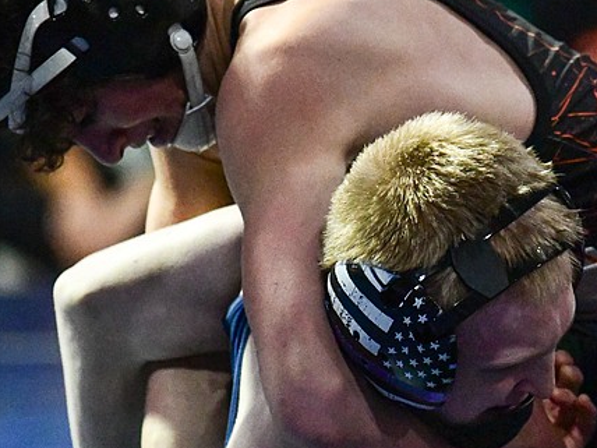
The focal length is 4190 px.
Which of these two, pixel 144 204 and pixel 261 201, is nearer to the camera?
pixel 261 201

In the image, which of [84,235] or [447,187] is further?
[84,235]

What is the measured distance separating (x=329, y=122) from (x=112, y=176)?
9.78 m

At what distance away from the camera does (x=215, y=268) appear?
5452 mm

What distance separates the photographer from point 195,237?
5.46 metres

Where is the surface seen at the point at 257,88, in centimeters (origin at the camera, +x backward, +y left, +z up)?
(-495, 5, 16)

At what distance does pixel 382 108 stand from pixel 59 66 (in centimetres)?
40

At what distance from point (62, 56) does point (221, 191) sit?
1.07m

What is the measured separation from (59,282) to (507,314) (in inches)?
43.2

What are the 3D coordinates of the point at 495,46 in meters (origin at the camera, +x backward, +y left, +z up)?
(-5.38, -0.25, 0.23)

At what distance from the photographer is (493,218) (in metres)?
4.71

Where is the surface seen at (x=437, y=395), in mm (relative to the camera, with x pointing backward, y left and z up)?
(-4833, -160, -198)

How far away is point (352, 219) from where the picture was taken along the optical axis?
4721 mm

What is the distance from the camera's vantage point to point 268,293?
190 inches

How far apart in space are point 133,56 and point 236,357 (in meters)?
0.49

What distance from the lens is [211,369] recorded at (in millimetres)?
5632

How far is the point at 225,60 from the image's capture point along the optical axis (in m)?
5.34

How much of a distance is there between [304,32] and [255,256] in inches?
11.9

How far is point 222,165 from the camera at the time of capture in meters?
5.64

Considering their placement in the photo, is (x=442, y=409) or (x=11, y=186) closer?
(x=442, y=409)

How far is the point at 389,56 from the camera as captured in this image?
5.07 metres
